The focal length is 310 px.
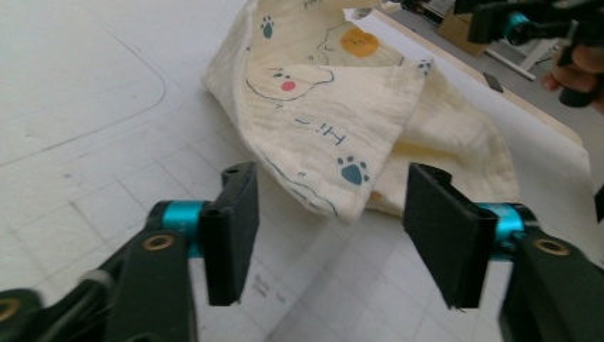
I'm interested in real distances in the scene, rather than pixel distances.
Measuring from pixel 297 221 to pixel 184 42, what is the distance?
0.166 m

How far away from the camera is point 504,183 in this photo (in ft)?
0.697

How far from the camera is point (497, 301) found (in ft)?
0.539

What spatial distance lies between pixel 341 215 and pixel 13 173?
0.137m

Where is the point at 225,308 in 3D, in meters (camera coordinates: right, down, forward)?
(-0.030, 0.053, 0.120)

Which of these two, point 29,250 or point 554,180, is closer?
point 29,250

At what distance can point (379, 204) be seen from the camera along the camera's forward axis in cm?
17.3

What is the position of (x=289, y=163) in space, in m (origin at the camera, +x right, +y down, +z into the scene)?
(-0.006, -0.004, 0.138)

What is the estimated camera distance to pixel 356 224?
168mm

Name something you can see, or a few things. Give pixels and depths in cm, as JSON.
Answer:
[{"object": "cloth", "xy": [342, 134], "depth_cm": 15.6}]

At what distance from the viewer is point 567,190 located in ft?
0.893

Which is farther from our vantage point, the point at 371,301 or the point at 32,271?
the point at 371,301

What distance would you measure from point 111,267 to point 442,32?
3235mm

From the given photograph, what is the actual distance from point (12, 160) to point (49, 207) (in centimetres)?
3.0

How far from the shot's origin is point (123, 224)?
0.421ft

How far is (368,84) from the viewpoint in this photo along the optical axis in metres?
0.184

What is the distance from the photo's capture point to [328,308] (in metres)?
0.132

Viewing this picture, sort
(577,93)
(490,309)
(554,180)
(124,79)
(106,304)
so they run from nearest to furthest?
(106,304) → (490,309) → (124,79) → (577,93) → (554,180)
